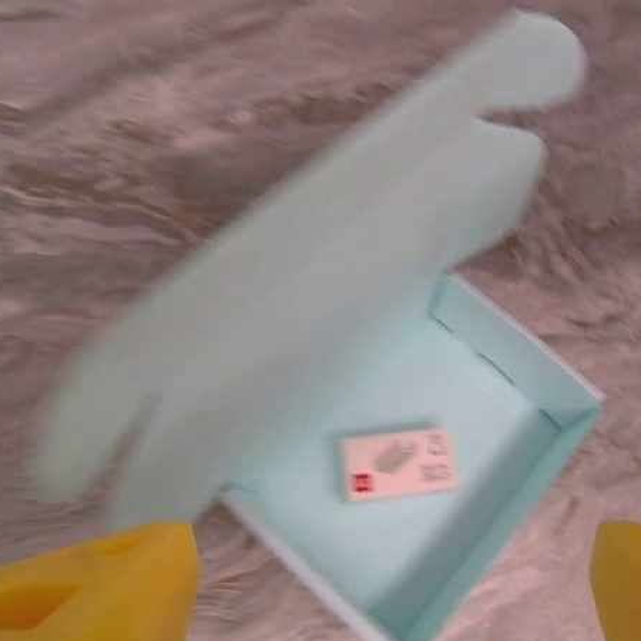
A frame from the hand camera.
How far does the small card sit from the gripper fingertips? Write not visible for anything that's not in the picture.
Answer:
~180 millimeters.
